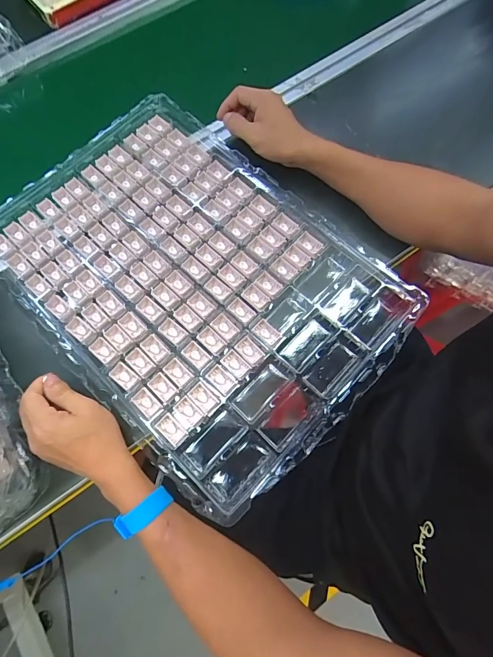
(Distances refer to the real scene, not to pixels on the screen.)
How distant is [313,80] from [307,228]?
11.34 inches

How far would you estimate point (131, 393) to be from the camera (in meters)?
0.39

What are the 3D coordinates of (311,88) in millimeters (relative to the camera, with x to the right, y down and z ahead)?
(102, -383, 554)

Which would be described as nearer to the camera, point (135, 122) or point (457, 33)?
point (135, 122)

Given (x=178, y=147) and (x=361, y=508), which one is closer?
(x=361, y=508)

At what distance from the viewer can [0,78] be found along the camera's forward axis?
0.56m

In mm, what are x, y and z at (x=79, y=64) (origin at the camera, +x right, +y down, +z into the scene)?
(-329, -518, 656)

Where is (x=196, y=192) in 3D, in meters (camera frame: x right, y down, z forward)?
(-0.072, -0.193, 0.480)

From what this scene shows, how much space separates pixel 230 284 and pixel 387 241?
0.723 ft

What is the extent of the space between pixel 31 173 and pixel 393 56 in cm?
72.8

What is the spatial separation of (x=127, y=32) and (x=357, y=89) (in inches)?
18.21

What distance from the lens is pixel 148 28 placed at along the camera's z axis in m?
0.69

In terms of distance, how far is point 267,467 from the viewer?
1.234 ft

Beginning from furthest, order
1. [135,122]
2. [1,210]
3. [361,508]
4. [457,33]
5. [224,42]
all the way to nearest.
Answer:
1. [224,42]
2. [457,33]
3. [135,122]
4. [1,210]
5. [361,508]

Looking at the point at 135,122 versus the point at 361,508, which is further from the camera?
the point at 135,122

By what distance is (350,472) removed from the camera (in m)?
0.44

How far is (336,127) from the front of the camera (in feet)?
2.04

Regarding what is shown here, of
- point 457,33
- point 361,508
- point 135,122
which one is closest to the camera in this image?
point 361,508

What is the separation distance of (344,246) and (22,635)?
1.16 meters

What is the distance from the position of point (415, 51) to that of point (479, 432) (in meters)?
0.64

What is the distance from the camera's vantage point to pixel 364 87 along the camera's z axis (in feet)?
1.93

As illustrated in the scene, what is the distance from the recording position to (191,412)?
1.292ft

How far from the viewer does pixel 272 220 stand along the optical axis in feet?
1.54
